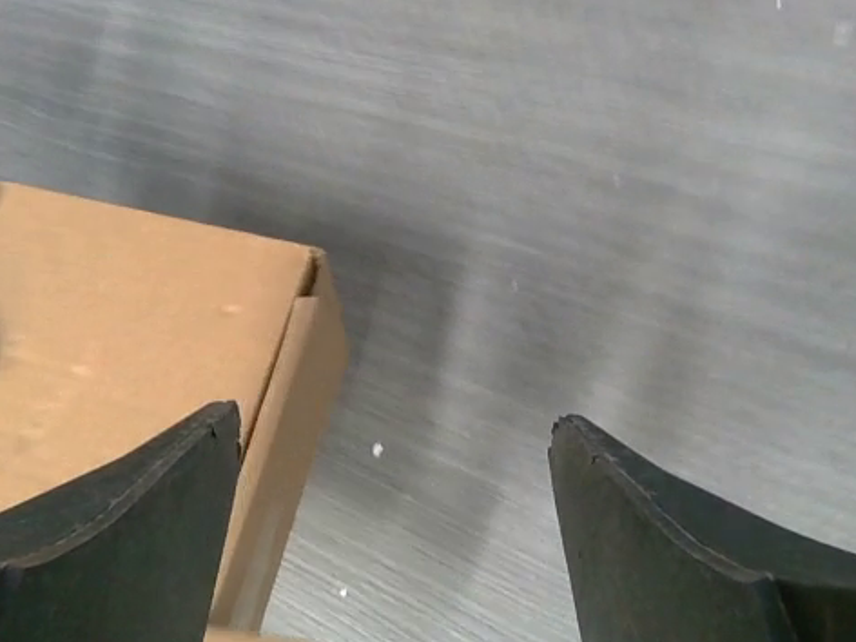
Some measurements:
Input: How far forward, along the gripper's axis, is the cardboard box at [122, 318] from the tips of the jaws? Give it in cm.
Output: 4.9 centimeters
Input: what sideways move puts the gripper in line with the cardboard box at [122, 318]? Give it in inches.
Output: left 3.0 inches
